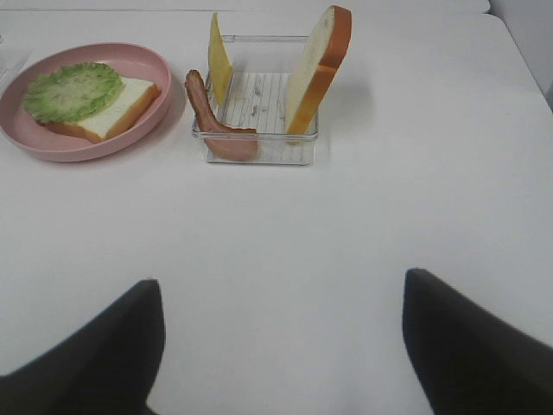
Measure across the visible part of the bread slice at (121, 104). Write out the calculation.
True size ≈ 11.4 cm
Edges: (73, 135), (155, 84)
Size in the image = √((155 - 73)² + (135 - 84)²) = 97 px
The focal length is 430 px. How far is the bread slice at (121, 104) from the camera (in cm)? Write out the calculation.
Depth = focal length · true size / size in the image = 430 · 11.4 / 97 = 50.5 cm
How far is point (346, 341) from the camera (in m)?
0.351
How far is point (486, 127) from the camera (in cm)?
50.4
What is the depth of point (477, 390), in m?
0.083
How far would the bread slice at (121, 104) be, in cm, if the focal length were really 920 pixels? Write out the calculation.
Depth = focal length · true size / size in the image = 920 · 11.4 / 97 = 108.1 cm
